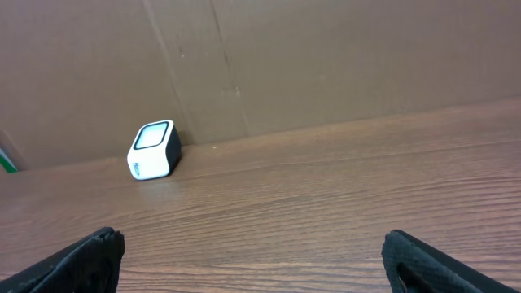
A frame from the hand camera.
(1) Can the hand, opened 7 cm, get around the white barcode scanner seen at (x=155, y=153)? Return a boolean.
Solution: False
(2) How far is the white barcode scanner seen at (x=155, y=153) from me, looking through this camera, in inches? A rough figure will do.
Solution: 22
